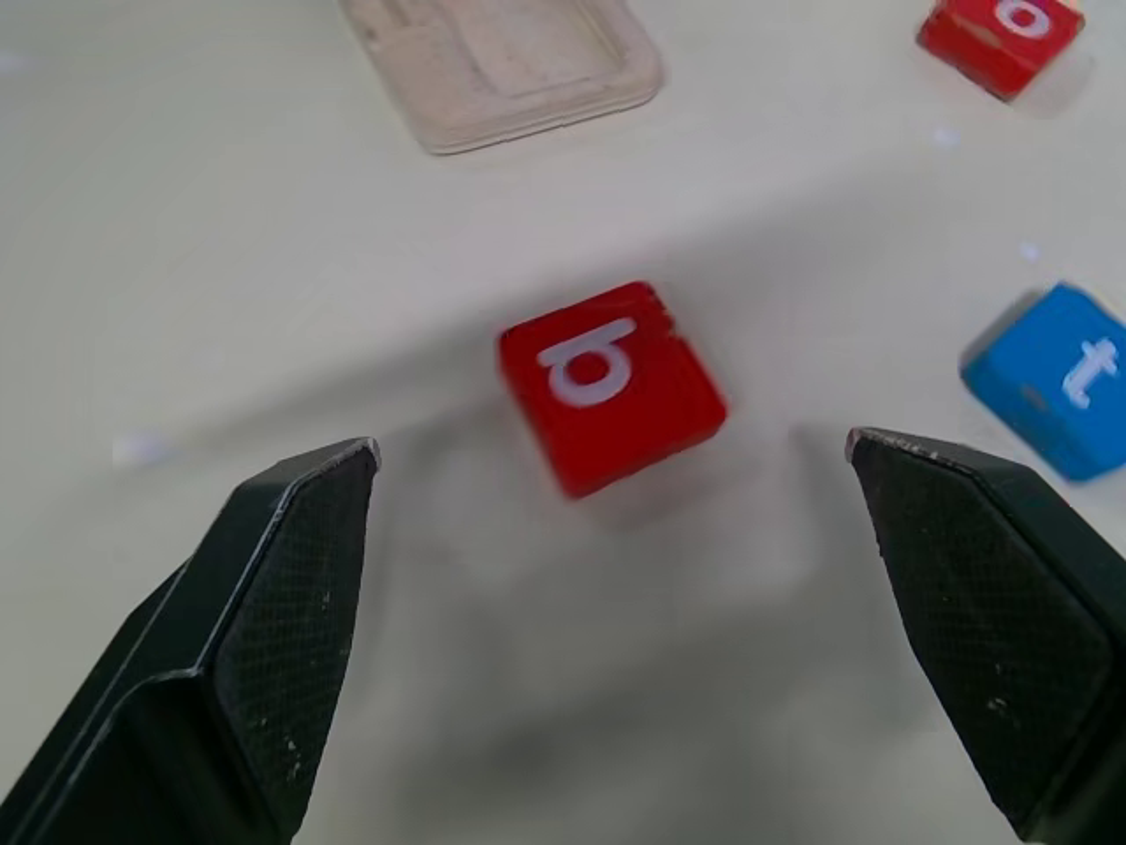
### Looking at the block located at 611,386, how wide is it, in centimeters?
3.1 centimeters

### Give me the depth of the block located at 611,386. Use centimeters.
11.8 centimeters

